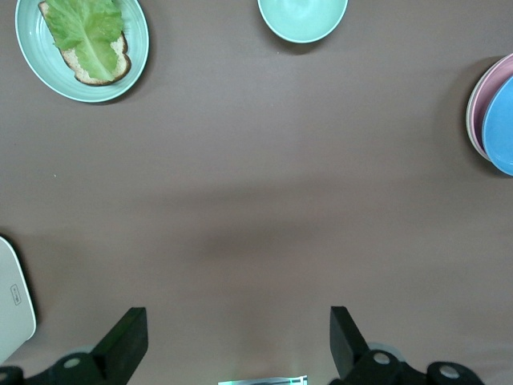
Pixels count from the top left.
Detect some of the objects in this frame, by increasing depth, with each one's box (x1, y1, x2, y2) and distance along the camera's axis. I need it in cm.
1. green lettuce leaf: [46, 0, 123, 80], 46.7 cm
2. bread slice: [38, 1, 131, 86], 48.9 cm
3. teal plate: [15, 0, 149, 103], 49.0 cm
4. teal bowl: [258, 0, 348, 43], 49.1 cm
5. pink bowl: [466, 54, 513, 160], 52.3 cm
6. white plastic object: [0, 237, 36, 364], 55.9 cm

